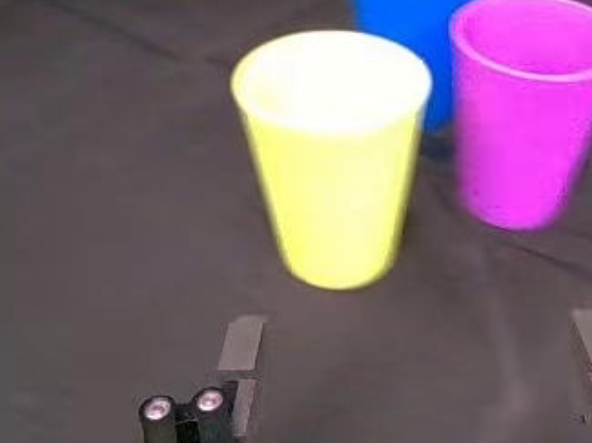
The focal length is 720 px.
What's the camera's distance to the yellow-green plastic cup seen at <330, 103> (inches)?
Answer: 10.6
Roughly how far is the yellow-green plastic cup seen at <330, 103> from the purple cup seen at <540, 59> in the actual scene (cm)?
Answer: 9.6
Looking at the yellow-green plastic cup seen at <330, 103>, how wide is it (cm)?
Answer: 5.8
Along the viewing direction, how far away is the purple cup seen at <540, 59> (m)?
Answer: 0.304
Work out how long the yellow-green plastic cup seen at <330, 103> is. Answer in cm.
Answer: 9.4
